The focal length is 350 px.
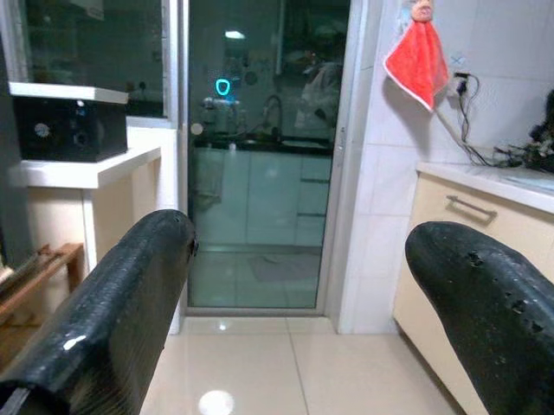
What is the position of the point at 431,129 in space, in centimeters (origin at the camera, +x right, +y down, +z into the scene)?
(46.5, -22.9, 102.4)

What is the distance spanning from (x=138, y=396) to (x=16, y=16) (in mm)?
1341

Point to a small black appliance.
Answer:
(65, 127)

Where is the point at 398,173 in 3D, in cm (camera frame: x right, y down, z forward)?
(38.2, -10.2, 107.0)

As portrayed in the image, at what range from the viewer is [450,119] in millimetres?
1001

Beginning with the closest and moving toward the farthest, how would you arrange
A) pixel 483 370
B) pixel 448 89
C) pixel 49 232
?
pixel 483 370 → pixel 49 232 → pixel 448 89

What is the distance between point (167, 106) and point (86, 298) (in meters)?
1.149

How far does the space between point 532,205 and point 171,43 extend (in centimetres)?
104.0

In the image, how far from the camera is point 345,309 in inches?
48.52

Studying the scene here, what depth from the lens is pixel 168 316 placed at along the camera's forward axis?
0.283 feet

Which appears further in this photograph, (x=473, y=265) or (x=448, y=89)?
(x=448, y=89)

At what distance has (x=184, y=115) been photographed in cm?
114.7

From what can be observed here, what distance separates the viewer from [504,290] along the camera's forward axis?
0.067 m

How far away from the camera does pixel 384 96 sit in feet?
3.285

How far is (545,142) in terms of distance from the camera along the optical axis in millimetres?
940

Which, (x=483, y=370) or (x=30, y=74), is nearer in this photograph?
(x=483, y=370)

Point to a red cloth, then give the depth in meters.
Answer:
(418,63), 0.913 meters

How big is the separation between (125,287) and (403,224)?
1.153m

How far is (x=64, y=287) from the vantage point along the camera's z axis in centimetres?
68.7
